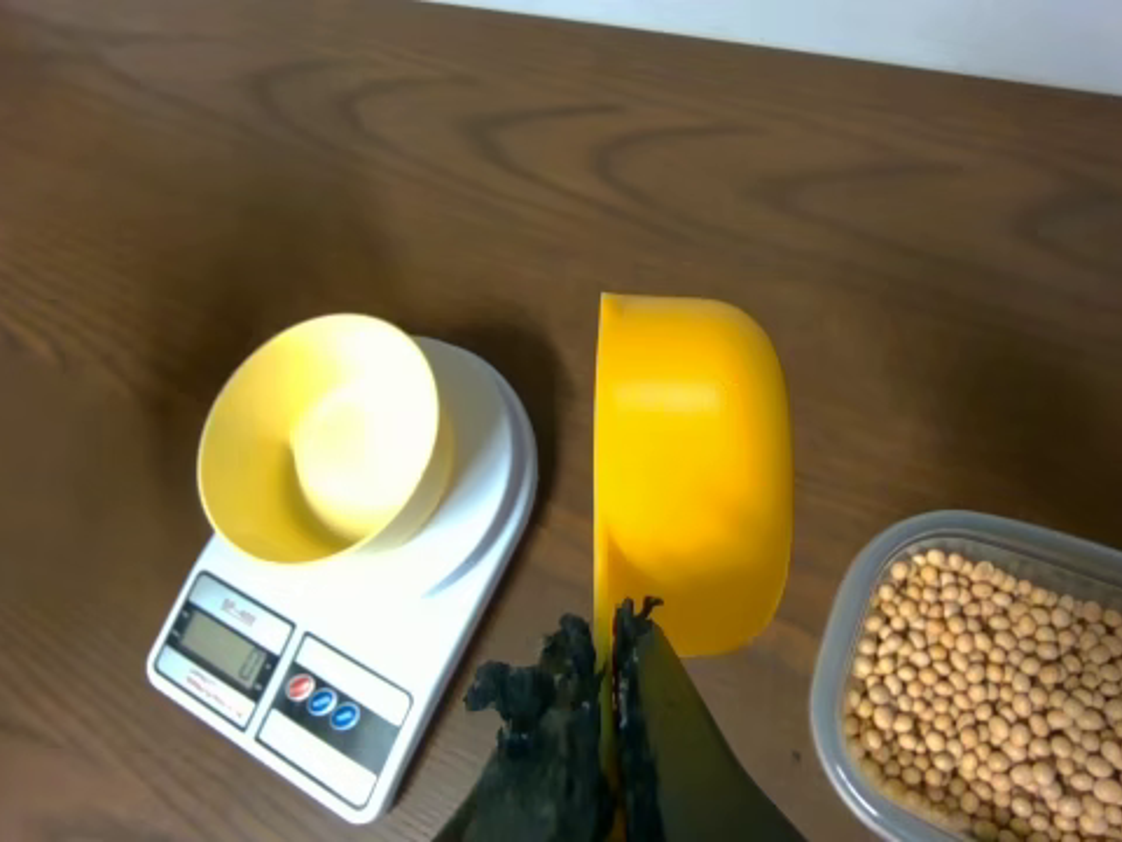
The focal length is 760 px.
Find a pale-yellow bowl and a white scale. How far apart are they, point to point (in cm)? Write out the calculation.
Pale-yellow bowl: pixel (326, 443), depth ≈ 38.2 cm
White scale: pixel (305, 651), depth ≈ 36.4 cm
Difference across the image ≈ 10.0 cm
Depth difference = 38.2 - 36.4 = 1.8 cm
Total distance = sqrt(difference across the image^2 + depth difference^2) = sqrt(10.0^2 + 1.8^2) = 10.2 cm
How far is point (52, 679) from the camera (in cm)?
41.2
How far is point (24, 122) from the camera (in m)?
0.615
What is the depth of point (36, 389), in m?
0.497
